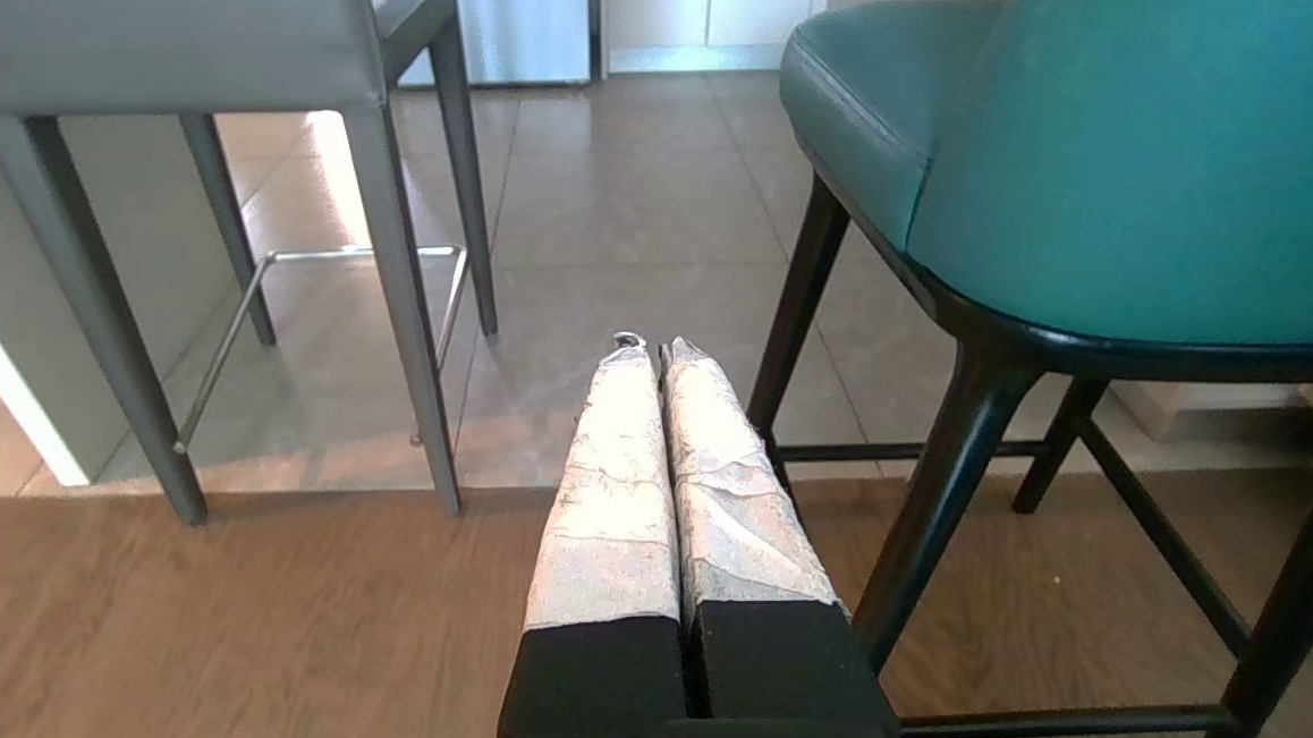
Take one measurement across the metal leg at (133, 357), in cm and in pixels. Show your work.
Real size ≈ 49.0 cm
Edges: (16, 119), (203, 497)
Size in the image = √((203 - 16)² + (497 - 119)²) = 422 px
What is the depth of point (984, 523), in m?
0.955
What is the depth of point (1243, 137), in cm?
26.3
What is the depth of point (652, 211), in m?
1.657
